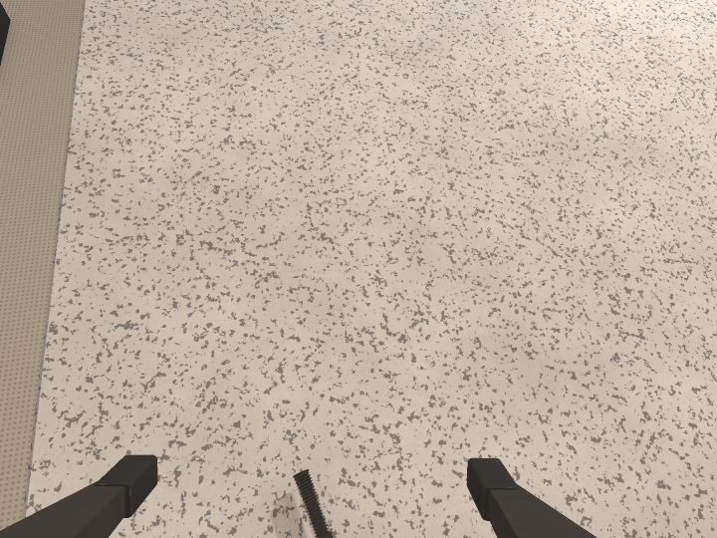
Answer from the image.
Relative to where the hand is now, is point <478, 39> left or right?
Right.
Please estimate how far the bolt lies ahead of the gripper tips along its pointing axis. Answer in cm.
1.8 centimeters.
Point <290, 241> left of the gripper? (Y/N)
Y.
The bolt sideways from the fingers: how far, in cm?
Left 0.2 centimeters.
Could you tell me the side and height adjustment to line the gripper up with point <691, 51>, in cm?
Right 24.2 centimeters, up 19.5 centimeters.
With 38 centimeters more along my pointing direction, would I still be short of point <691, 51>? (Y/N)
N.
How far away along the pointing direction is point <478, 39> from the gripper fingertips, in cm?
17.7 centimeters.
